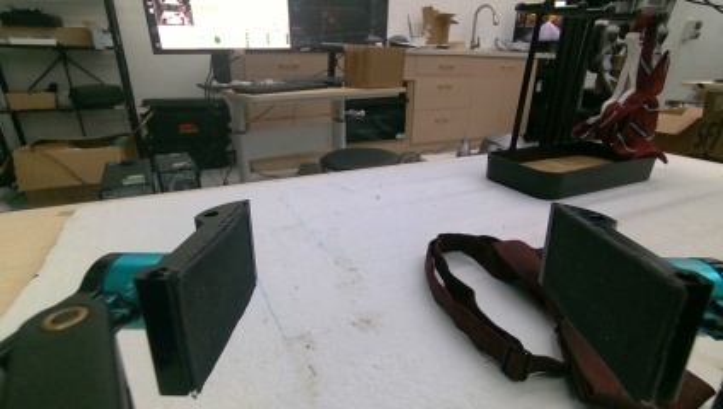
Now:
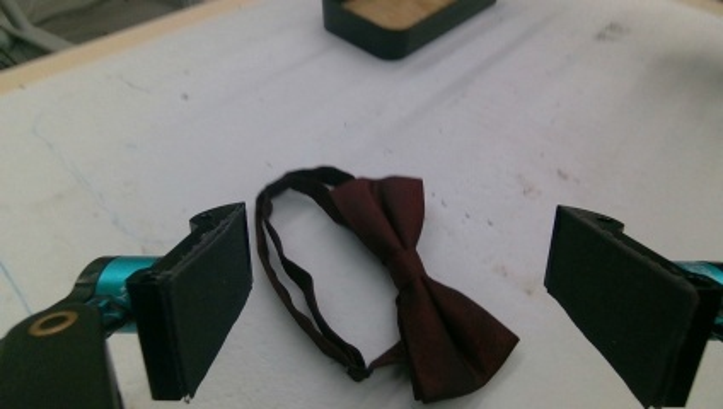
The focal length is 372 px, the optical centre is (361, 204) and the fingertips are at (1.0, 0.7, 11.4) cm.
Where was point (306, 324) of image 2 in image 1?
[460, 314]
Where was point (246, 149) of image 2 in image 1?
[420, 226]
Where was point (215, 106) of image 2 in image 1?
[399, 204]
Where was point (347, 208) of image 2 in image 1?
[508, 255]
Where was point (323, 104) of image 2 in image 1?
[484, 214]
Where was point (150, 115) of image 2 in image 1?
[353, 201]
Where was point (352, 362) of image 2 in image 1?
[511, 345]
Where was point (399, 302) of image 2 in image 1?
[558, 330]
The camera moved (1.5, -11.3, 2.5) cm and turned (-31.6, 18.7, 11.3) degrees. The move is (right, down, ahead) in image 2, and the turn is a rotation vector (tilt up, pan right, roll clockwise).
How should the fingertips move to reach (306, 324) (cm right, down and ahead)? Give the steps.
Same point in image 1: (460, 314)
Lens distortion: small
Without the rotation = (460, 314) rotated by (31.6, -18.7, -11.3) degrees = (332, 94)
Parallax in y = 94 - 324 = -230 px
Pixels from centre = 94 - 204 = -110 px
Depth = (focal length × move down - pixels from centre × move ahead) / parallax = (372 × (-11.3) - (-110) × 2.5) / (-230) = (-4203.6 - (-275)) / (-230) = -3928.6 / (-230) = 17.1 cm
Right of the camera = (x - centre x) × depth / focal length = (306 - 361) × 17.1 / 372 = -2.5 cm
Down from the camera = (y - centre y) × depth / focal length = (324 - 204) × 17.1 / 372 = 5.5 cm
Offset = (right, down, depth) - fingertips = (-2.5, 5.5, 17.1) - (1.0, 0.7, 11.4) = (-3.5, 4.8, 5.7) cm
Would closing now pinch that exact spot? no
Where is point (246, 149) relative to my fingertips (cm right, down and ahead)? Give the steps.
Same point in image 1: (420, 226)
Lens distortion: small
Without the rotation = (420, 226) rotated by (31.6, -18.7, -11.3) degrees = (275, 2)
Parallax in y = 2 - 149 = -147 px
Pixels from centre = 2 - 204 = -202 px
Depth = (focal length × move down - pixels from centre × move ahead) / parallax = (372 × (-11.3) - (-202) × 2.5) / (-147) = (-4203.6 - (-505)) / (-147) = -3698.6 / (-147) = 25.2 cm
Right of the camera = (x - centre x) × depth / focal length = (246 - 361) × 25.2 / 372 = -7.8 cm
Down from the camera = (y - centre y) × depth / focal length = (149 - 204) × 25.2 / 372 = -3.7 cm
Offset = (right, down, depth) - fingertips = (-7.8, -3.7, 25.2) - (1.0, 0.7, 11.4) = (-8.8, -4.4, 13.8) cm
Would closing now pinch that exact spot? no
